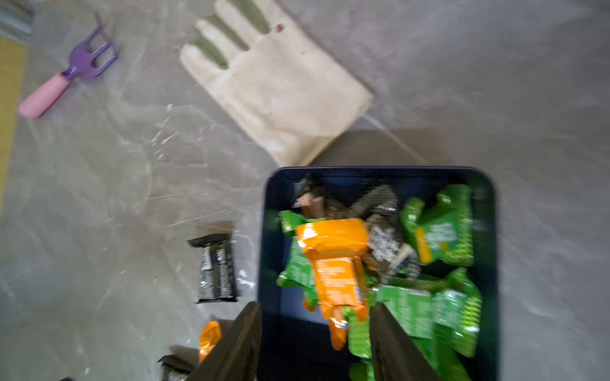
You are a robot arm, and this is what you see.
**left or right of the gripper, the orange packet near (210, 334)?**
Left.

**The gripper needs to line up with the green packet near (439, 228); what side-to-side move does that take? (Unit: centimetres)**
10.6 cm to the right.

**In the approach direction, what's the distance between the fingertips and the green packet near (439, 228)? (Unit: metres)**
0.084 m.

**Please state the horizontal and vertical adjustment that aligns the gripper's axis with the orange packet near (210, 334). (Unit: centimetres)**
11.8 cm to the left, 16.4 cm down.

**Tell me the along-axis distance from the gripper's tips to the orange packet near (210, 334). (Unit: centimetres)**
9.1 cm.

